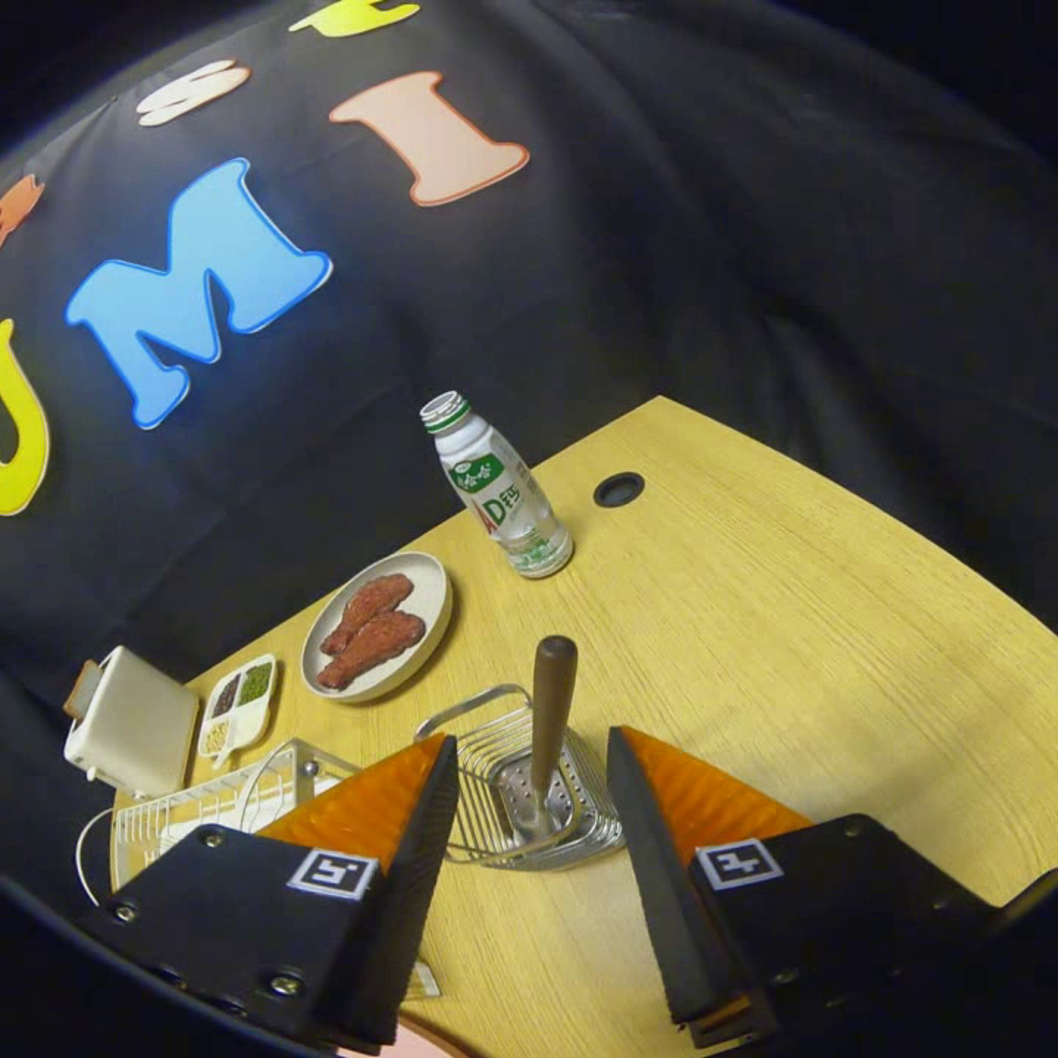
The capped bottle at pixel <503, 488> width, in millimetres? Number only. 58
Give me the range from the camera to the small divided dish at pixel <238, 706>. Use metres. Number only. 0.500
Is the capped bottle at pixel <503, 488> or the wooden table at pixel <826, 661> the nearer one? wooden table
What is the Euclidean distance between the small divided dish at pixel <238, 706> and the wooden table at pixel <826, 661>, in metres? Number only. 0.624
